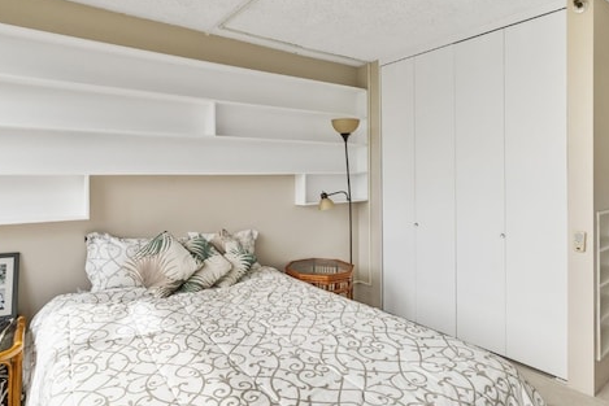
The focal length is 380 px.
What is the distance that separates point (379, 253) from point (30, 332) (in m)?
2.73

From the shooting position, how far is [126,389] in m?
1.31

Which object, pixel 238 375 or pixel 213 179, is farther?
pixel 213 179

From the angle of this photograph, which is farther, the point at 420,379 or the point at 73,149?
the point at 73,149

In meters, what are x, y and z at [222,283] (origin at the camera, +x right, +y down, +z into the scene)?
(-0.55, 0.53, 2.56)

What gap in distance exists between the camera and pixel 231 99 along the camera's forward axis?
2.93 metres

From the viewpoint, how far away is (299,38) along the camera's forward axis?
2.95 m

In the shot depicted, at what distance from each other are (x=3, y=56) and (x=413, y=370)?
2616mm

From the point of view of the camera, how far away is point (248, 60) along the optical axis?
3.04 m

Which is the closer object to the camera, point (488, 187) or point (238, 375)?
point (238, 375)

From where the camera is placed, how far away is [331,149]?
11.8 feet

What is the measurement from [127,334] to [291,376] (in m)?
0.83

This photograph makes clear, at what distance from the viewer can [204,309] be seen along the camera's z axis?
6.79ft

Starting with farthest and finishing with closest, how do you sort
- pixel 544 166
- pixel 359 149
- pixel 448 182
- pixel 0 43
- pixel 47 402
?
pixel 359 149, pixel 448 182, pixel 544 166, pixel 0 43, pixel 47 402

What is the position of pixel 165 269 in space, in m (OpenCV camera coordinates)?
(-0.85, 0.40, 2.34)

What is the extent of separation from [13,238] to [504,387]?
257 cm

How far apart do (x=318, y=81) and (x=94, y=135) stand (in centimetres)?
193

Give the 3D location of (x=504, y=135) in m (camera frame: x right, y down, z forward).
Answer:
(1.40, -0.48, 2.73)

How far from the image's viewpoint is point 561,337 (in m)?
2.53

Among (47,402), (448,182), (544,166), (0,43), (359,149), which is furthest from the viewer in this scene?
(359,149)

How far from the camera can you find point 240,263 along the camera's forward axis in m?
2.69

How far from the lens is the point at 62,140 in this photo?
2.27 meters

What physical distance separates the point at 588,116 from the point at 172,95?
255 cm
